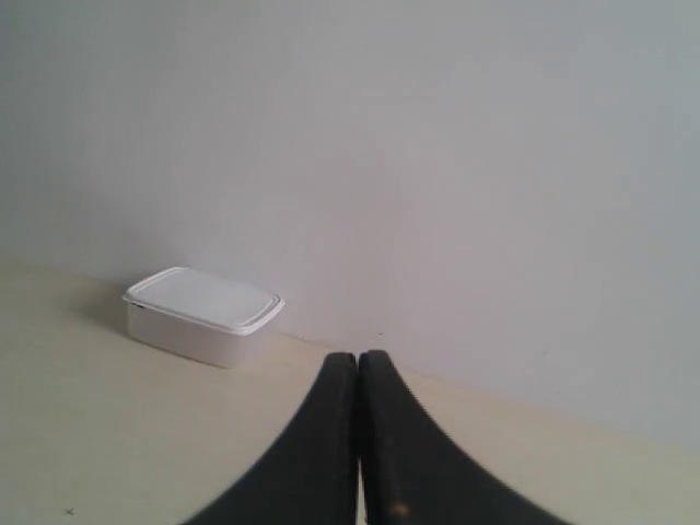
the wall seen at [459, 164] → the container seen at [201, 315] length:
37.3 centimetres
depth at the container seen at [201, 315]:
68.1 centimetres
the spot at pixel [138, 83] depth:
74.4 centimetres
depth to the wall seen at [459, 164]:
66.2 centimetres
